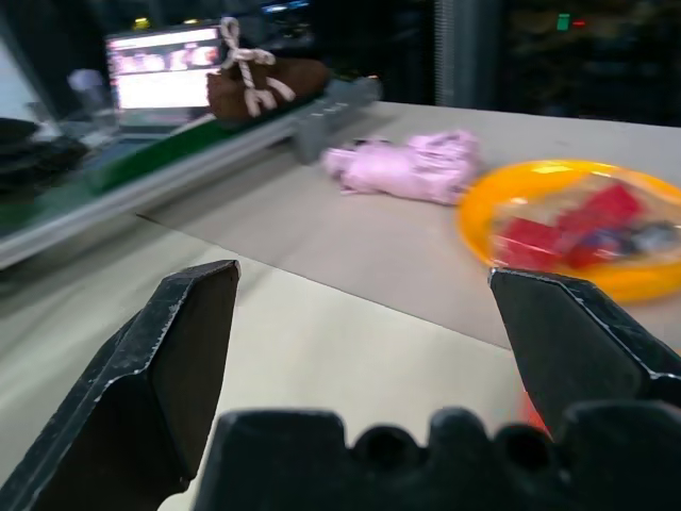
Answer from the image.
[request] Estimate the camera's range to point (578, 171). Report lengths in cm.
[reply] roughly 38.9cm
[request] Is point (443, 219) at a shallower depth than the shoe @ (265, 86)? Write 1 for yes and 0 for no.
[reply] 1
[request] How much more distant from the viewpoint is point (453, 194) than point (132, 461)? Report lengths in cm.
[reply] roughly 34.4cm
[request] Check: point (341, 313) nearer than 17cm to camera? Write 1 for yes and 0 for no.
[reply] 0
